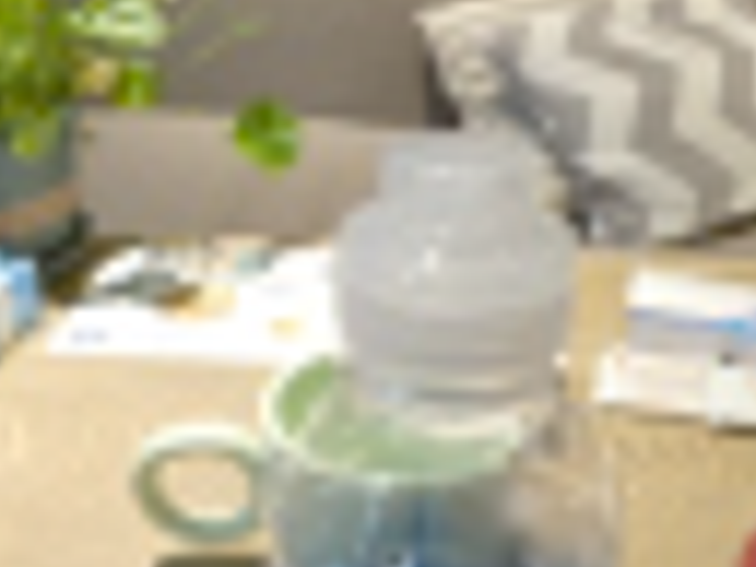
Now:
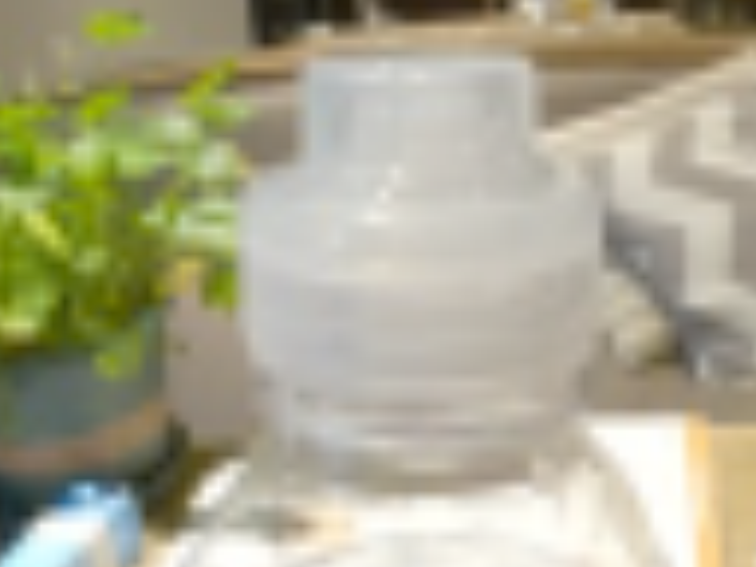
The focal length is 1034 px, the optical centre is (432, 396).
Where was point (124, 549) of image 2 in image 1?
[21, 312]
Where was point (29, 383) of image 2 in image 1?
out of view
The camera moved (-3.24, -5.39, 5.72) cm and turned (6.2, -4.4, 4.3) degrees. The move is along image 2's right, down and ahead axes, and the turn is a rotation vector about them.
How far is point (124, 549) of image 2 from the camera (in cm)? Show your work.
Match in image 1: (21, 312)
Lens distortion: too large to triangulate
Depth by eye ~ 55.4 cm
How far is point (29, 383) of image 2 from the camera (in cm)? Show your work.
Match in image 1: out of view, so can't triangulate
Depth by eye ~ 55.2 cm
